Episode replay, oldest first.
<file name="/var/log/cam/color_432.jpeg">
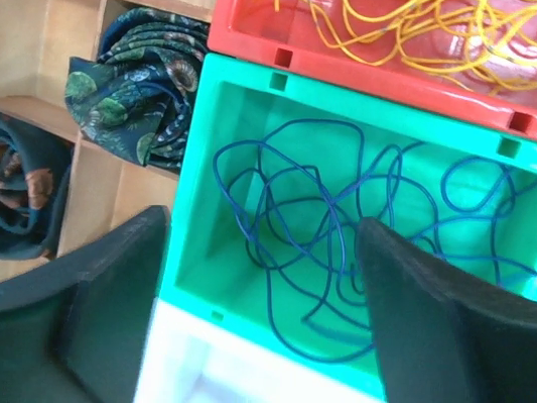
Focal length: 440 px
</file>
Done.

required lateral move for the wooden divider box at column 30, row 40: left
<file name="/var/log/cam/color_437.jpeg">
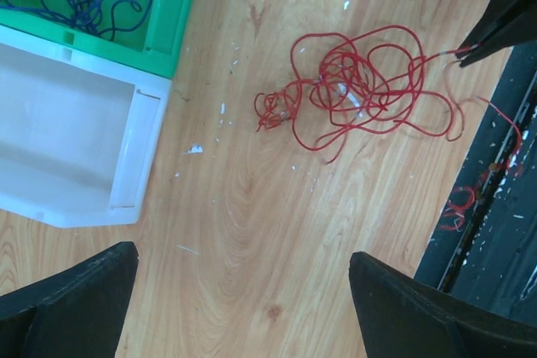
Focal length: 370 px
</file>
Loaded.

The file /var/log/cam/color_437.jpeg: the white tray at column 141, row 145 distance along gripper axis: 5 inches
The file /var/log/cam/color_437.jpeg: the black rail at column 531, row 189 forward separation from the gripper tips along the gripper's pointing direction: 6 inches
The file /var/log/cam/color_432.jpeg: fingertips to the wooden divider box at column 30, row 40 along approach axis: 7 inches
